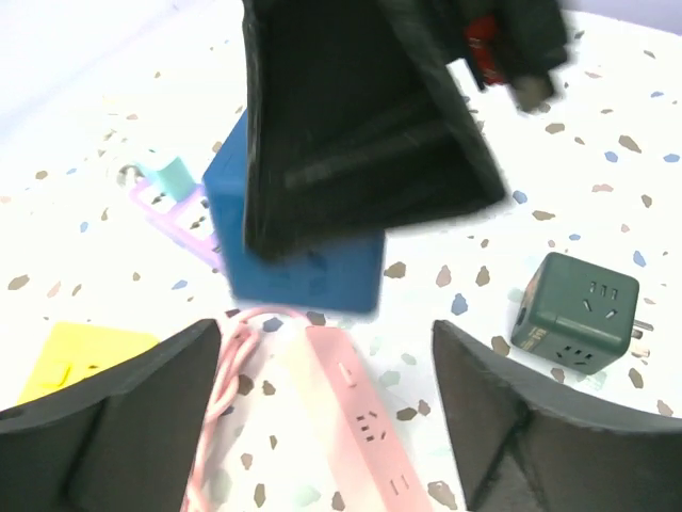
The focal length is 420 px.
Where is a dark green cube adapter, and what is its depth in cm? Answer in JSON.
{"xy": [577, 322], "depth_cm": 24.8}
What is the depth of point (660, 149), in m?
0.381
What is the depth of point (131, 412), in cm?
8.6
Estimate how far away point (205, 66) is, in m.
0.501
